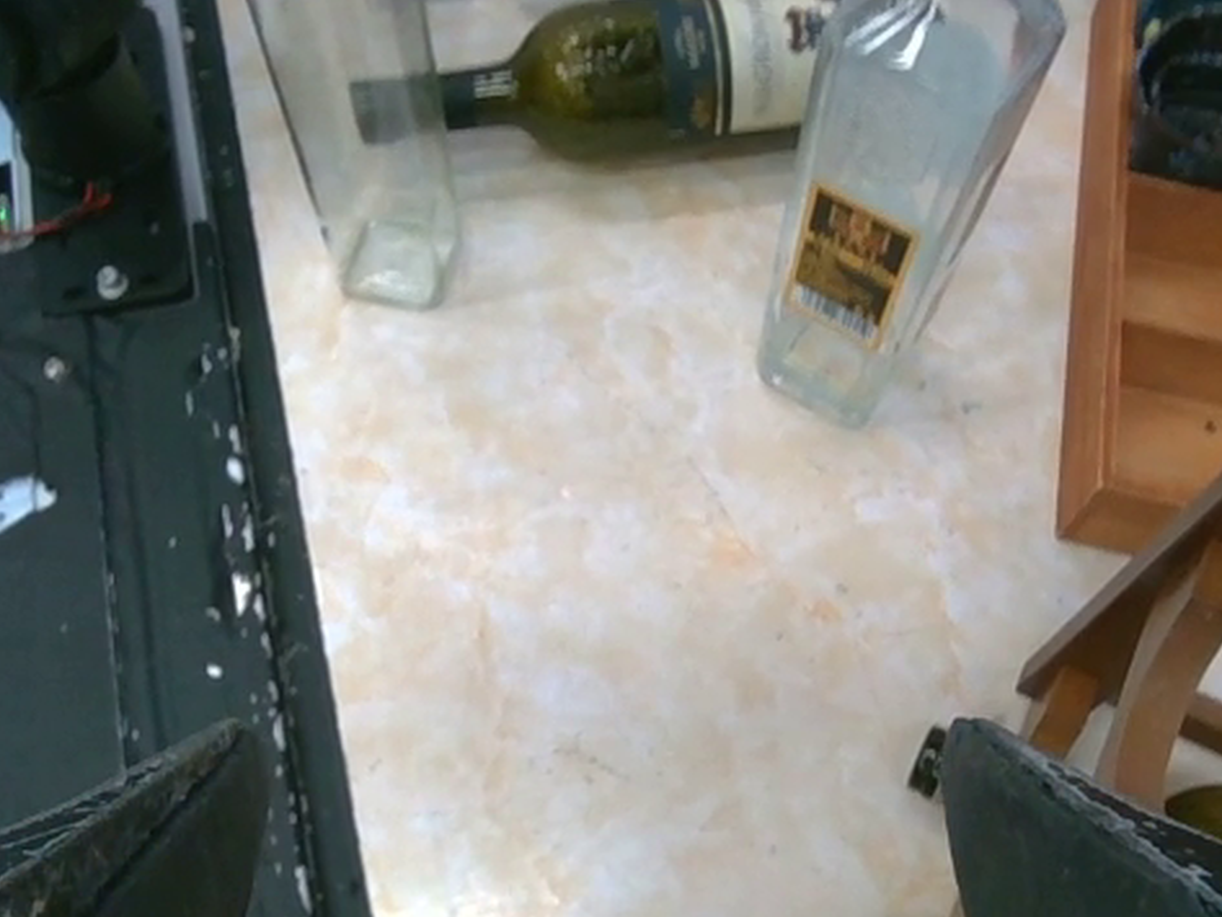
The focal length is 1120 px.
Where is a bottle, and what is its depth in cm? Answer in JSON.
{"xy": [944, 32], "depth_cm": 34.4}
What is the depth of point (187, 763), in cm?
12.5
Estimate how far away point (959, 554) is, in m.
0.49
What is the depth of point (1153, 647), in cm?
33.3
